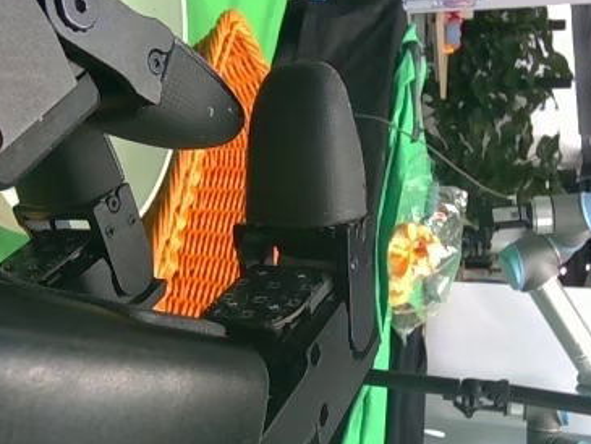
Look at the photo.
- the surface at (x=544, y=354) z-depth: 190.1 cm
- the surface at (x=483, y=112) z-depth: 445.7 cm
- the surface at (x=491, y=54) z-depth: 438.9 cm
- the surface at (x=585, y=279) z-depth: 549.2 cm
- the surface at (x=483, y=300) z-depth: 201.4 cm
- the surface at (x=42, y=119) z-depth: 11.0 cm
